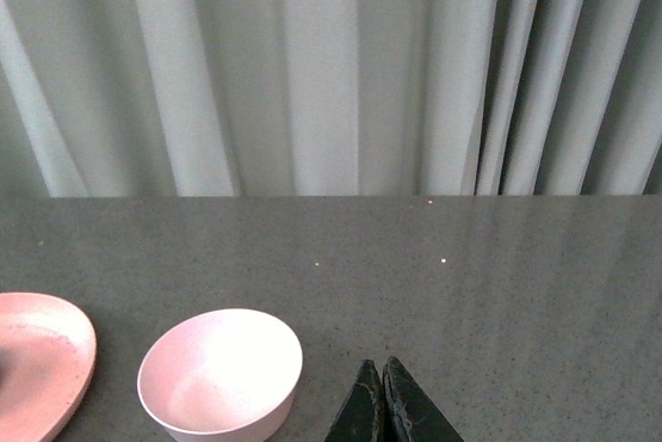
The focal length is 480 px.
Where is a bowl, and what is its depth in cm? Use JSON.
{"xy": [218, 378], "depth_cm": 39.8}
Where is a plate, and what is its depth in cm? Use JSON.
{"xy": [38, 336], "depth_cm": 44.2}
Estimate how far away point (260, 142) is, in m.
0.67
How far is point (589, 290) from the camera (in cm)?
50.2
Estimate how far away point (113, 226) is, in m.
0.64
